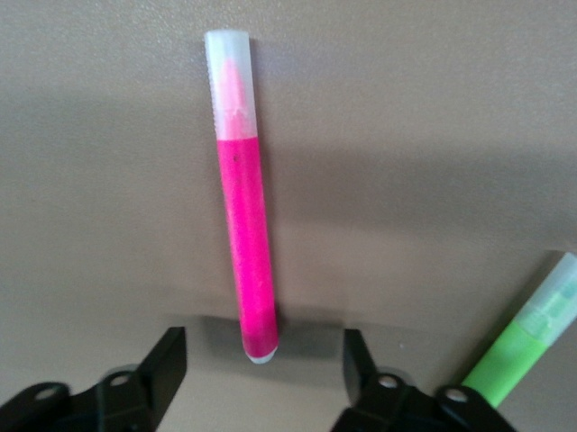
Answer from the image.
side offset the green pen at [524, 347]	Right: 4.2 inches.
